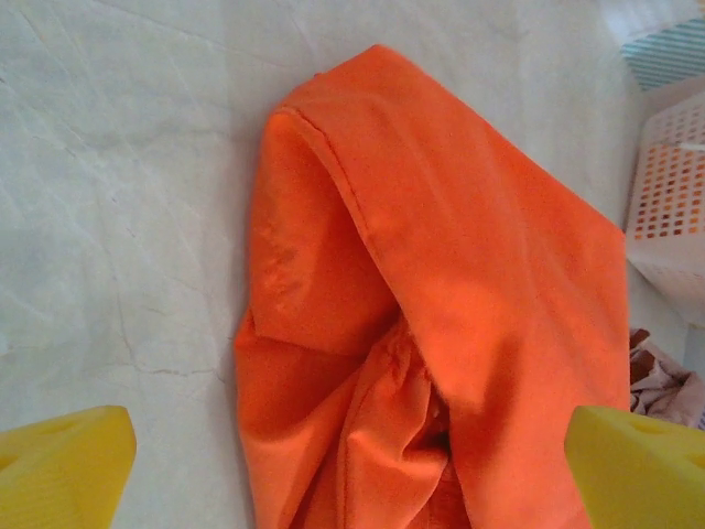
Prompt: Depth estimate for the surface at (586, 27), please. Use centimetres.
Response: 45.2cm.

Prompt: Depth reading at the surface at (627, 133) (centimetres)?
Response: 52.1cm.

Prompt: What distance separates the surface at (462, 494) from the surface at (210, 56) (centimetres)?
Response: 26.4cm.

Prompt: How far does the camera sit from the surface at (210, 56) (centimetres)?
Response: 21.0cm.

Prompt: Camera distance of the surface at (310, 504) (centimetres)?
Response: 20.9cm.

Prompt: how far is it the surface at (63, 243) to the surface at (310, 504)
Use centimetres.
Response: 16.2cm.

